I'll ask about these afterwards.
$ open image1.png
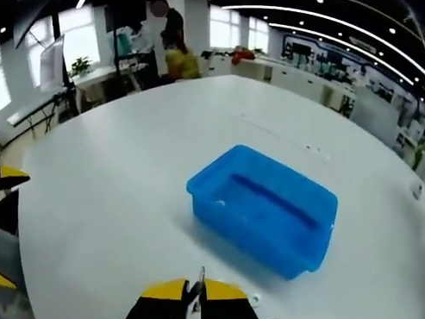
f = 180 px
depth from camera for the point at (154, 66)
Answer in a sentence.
It's about 229.2cm away.
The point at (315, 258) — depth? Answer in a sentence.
The point at (315, 258) sits about 13.5cm away.
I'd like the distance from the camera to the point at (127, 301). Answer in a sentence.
That's 12.7cm.
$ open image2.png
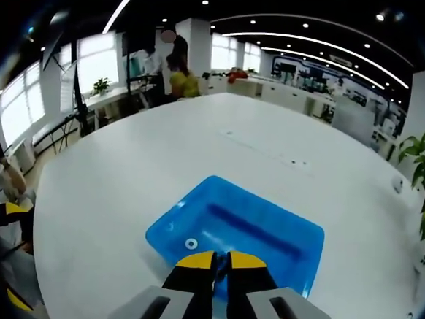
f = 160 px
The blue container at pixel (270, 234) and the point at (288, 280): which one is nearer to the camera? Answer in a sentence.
Pretty sure it's the point at (288, 280).
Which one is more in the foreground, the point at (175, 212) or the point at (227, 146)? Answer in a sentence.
That's the point at (175, 212).
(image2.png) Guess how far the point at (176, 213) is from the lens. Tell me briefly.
Depth: 16.5cm.
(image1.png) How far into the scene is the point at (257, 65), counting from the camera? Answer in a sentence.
It's 298.5cm away.
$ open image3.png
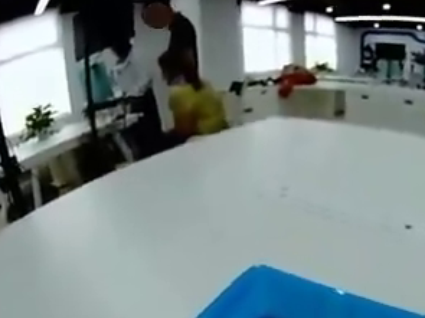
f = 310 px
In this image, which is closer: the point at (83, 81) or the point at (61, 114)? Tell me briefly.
The point at (83, 81).
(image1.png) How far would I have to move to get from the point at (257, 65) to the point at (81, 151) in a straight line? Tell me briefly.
~336.4cm
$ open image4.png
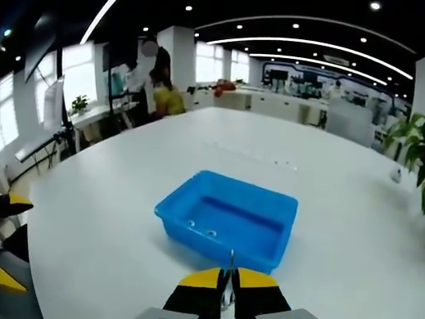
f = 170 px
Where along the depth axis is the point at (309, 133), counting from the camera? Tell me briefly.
Estimated at 73.1cm.
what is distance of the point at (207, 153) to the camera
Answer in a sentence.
Its depth is about 48.4cm.
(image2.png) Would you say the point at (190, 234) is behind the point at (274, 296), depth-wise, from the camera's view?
yep
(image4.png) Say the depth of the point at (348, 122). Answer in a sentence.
The depth is 112.4cm.
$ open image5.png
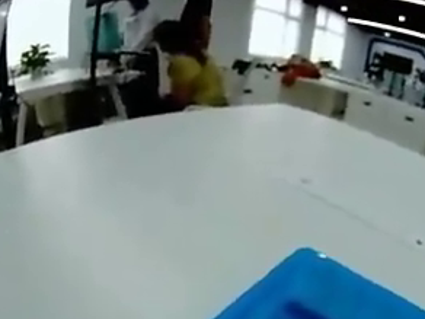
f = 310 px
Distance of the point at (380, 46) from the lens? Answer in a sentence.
It's 530.5cm away.
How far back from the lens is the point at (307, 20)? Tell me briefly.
Roughly 549.9cm from the viewpoint.
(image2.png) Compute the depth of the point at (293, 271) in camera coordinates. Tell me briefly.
Maybe 13.3cm.
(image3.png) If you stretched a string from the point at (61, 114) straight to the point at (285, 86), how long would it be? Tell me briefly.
Looks like 304.8cm.
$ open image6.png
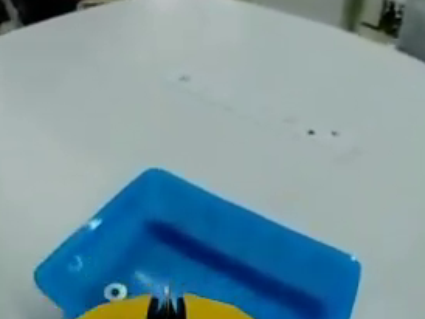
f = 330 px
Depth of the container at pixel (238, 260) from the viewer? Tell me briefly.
23.6cm, roughly.
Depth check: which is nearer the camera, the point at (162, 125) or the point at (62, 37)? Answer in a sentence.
The closer one is the point at (162, 125).
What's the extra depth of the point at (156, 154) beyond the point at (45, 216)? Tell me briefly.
Estimated 8.1cm.
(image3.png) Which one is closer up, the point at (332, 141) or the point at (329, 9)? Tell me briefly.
Should be the point at (332, 141).
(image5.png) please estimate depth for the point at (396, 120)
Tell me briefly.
About 219.0cm from the camera.
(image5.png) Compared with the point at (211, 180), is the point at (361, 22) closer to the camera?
nope
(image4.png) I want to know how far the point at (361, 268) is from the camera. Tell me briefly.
Somewhere near 14.3cm.
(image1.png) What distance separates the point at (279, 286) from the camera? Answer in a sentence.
The point at (279, 286) sits about 15.4cm away.
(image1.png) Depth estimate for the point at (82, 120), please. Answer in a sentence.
The camera is 49.2cm from the point at (82, 120).
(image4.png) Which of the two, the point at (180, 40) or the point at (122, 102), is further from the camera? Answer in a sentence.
The point at (180, 40) is the more distant one.
